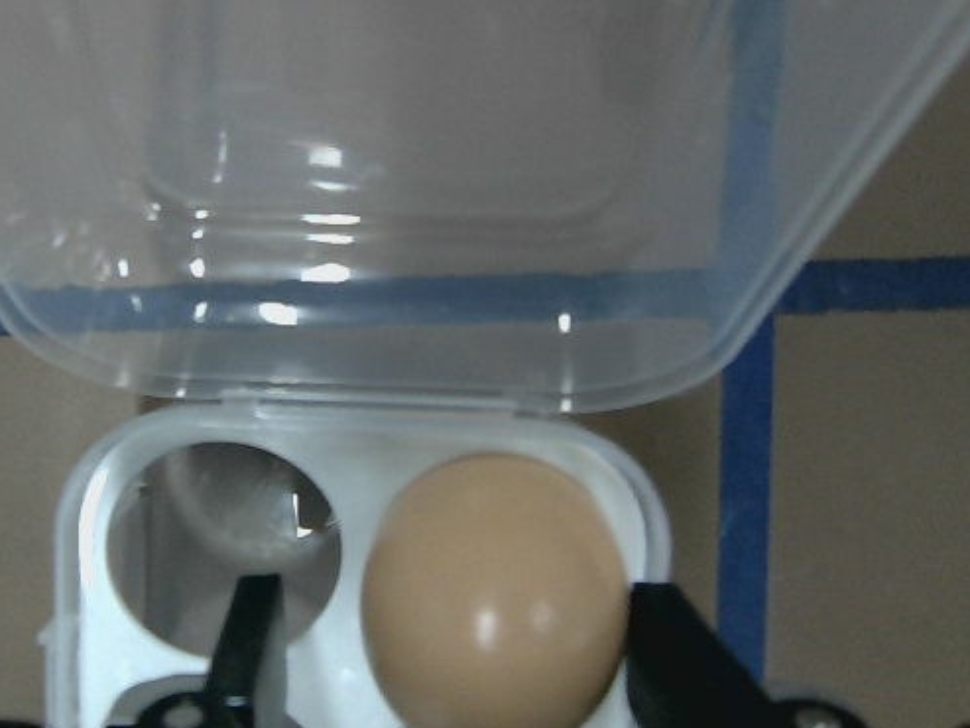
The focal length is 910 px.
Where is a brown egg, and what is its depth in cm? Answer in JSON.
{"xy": [496, 606], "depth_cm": 12.3}
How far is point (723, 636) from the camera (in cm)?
18.1
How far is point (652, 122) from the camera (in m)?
0.17
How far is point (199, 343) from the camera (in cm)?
17.7
